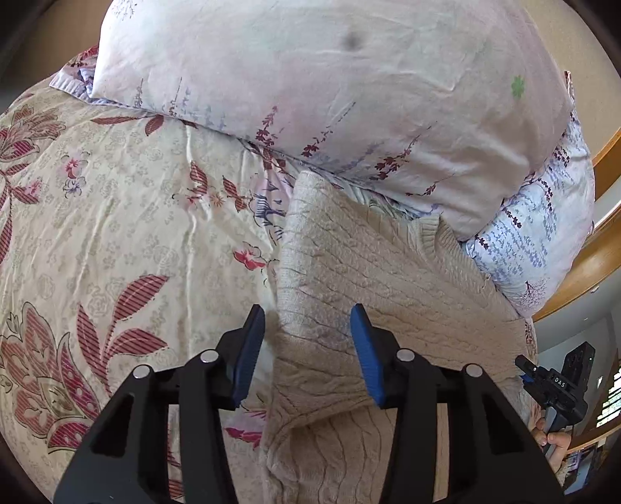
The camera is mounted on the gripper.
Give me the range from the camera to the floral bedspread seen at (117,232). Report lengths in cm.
Somewhere near 9.9cm.
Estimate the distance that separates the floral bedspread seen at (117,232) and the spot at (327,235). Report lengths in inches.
Looks like 4.9in.
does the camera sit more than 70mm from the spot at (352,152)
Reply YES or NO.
YES
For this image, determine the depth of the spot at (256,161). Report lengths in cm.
About 17.2cm from the camera.
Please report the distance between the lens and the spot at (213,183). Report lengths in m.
The camera is 0.145m from the spot at (213,183).
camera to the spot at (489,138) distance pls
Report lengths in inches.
5.7in.
